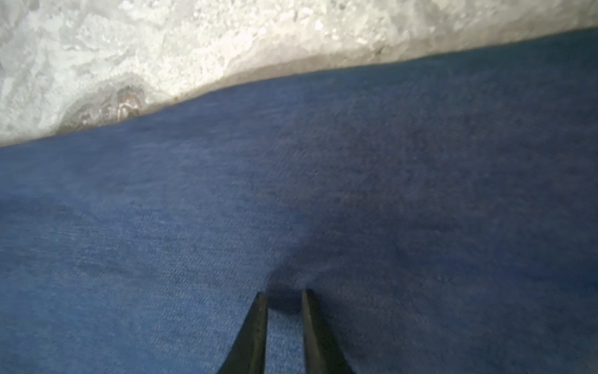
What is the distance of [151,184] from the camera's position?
109 mm

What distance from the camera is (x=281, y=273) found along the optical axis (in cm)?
9.6

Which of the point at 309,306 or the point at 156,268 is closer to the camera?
the point at 309,306

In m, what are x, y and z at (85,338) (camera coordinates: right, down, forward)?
(-0.128, 0.094, 0.134)

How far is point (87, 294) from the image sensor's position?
12.9cm

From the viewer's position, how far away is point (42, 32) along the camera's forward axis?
0.429ft

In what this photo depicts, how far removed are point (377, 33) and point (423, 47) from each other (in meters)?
0.017

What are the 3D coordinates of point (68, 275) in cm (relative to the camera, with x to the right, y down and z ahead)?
(-13.6, 5.4, 13.1)

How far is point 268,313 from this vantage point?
9.7cm

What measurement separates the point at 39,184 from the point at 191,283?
0.119 m

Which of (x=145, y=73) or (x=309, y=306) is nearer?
(x=309, y=306)

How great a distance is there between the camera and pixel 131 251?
115 mm

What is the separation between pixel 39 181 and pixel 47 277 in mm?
60

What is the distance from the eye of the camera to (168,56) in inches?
4.21

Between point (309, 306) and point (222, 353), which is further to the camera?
point (222, 353)

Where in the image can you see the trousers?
(291, 194)

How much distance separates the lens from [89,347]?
134 mm

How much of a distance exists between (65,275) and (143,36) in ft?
0.472
